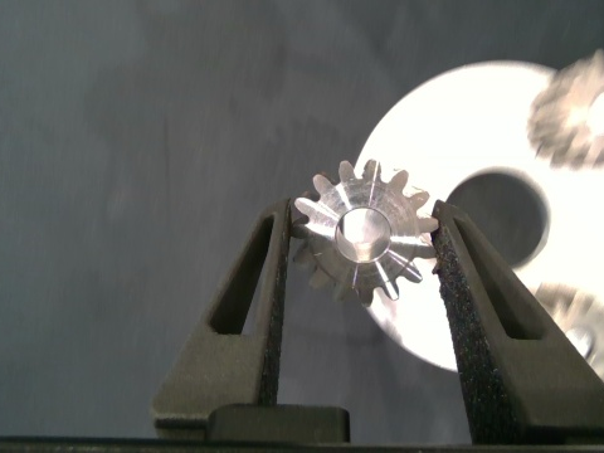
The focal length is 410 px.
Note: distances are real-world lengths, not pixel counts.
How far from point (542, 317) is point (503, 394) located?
20 mm

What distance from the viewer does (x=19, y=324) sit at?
0.21 metres

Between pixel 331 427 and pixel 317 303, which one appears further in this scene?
pixel 317 303

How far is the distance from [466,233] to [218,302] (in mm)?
64

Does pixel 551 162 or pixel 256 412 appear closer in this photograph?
pixel 256 412

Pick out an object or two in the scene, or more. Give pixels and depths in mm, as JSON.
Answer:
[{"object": "gear", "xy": [363, 233], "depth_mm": 111}]

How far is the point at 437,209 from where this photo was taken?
0.374 feet

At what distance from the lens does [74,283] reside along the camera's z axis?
205 mm

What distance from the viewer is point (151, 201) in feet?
0.65

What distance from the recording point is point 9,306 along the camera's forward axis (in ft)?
0.69

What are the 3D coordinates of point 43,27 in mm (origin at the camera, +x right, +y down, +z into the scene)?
(-121, -94, 197)

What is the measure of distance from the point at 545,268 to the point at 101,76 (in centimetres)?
22.5

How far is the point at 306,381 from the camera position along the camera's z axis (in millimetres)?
200

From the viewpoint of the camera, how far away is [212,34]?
192 mm

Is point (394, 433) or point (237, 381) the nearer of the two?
point (237, 381)

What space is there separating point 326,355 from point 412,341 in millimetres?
42

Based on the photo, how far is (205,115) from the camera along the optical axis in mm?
194

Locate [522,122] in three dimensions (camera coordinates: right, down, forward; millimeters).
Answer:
(98, -46, 175)
